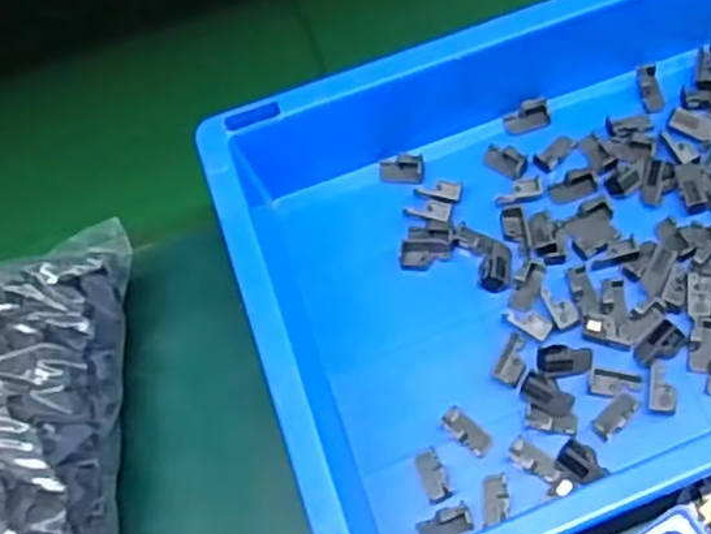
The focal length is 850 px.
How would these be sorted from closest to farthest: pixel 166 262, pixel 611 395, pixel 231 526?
pixel 611 395 < pixel 231 526 < pixel 166 262

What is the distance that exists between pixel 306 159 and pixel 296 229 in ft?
0.106

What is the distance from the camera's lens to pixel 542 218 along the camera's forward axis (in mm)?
371

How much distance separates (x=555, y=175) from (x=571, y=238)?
3.5 centimetres

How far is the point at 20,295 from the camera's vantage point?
36.1 cm

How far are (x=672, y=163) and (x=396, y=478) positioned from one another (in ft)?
0.604

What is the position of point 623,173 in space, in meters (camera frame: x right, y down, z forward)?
(0.121, -0.043, 0.372)

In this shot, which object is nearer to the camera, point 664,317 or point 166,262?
point 664,317

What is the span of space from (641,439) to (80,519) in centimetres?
21.6

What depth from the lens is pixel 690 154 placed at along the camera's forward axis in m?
0.371

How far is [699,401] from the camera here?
12.89 inches

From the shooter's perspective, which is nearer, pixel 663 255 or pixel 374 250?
pixel 663 255

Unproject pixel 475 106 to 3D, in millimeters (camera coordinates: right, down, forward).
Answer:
(58, -77, 403)

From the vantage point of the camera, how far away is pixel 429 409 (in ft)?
1.153

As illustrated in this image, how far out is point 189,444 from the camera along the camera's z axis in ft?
1.271

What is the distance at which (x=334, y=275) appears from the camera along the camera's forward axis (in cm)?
38.6

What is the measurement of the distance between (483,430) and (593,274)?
83 mm

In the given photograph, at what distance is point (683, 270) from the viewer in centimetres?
34.9

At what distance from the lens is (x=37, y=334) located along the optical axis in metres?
0.360

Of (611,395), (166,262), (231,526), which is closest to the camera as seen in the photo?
(611,395)

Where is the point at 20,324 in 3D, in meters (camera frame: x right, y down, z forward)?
(-0.128, 0.023, 0.358)

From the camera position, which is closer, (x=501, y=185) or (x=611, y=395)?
(x=611, y=395)

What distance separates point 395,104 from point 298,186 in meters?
0.059
